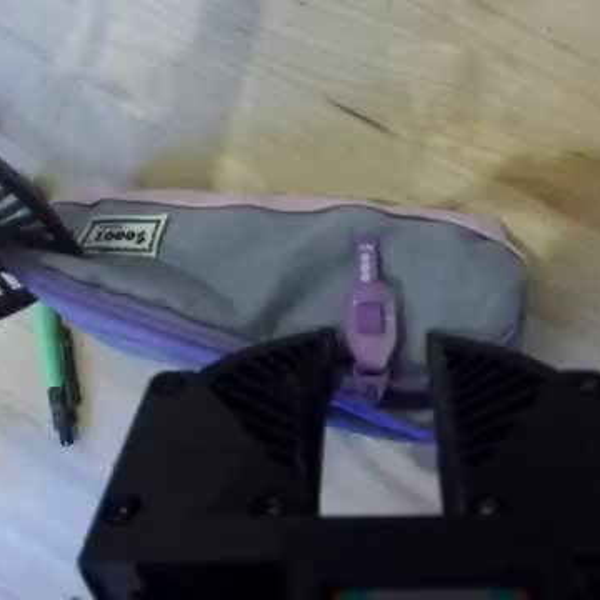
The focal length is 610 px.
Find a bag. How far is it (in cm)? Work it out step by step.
Pixel: (209, 274)
Edge pixels: (14, 274), (517, 336)
Size in the image = √((517 - 14)² + (336 - 274)²) = 507 px
Physical size ≈ 18.7 cm
Distance from the camera = focal length × physical size / size in the image = 610 × 18.7 / 507 = 22.5 cm
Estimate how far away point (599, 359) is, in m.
0.272
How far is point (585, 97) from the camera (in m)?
0.259
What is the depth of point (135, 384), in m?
0.325
